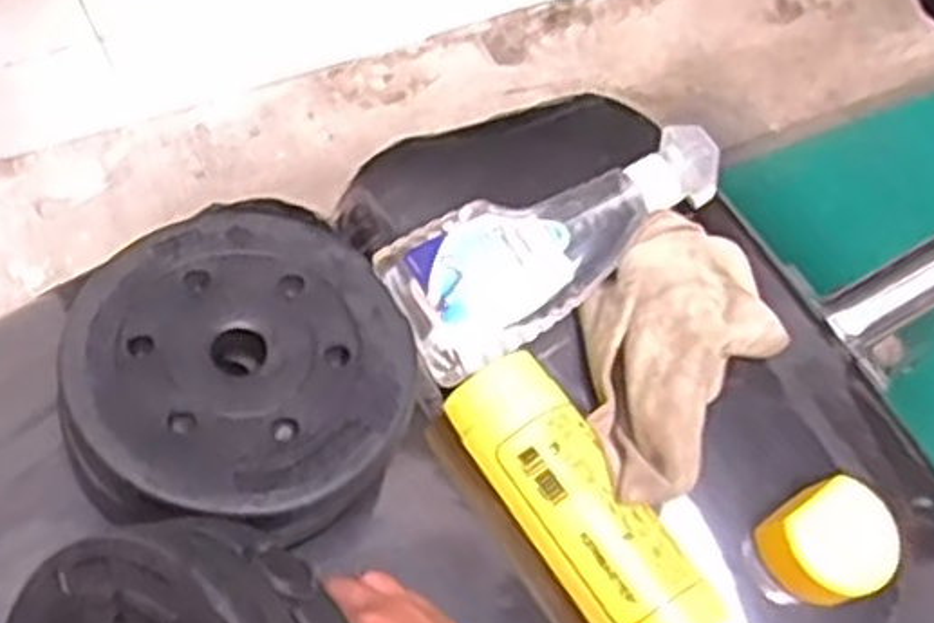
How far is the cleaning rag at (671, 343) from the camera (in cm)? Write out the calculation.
Edge pixels: (741, 246), (604, 454)
Actual size ≈ 14.5 cm
Apparent size = sqrt((741 - 604)^2 + (454 - 246)^2) = 249 px
Focal length ≈ 1150 px
Depth = focal length * actual size / apparent size = 1150 * 14.5 / 249 = 67.0 cm
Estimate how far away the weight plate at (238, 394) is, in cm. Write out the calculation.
Edge pixels: (56, 373), (420, 373)
Actual size ≈ 19.4 cm
Apparent size = 420 - 56 = 364 px
Depth = focal length * actual size / apparent size = 1150 * 19.4 / 364 = 61.3 cm
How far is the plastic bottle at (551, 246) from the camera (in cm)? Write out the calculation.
Edge pixels: (408, 323), (720, 158)
Actual size ≈ 21.9 cm
Apparent size = sqrt((720 - 408)^2 + (323 - 158)^2) = 353 px
Depth = focal length * actual size / apparent size = 1150 * 21.9 / 353 = 71.3 cm
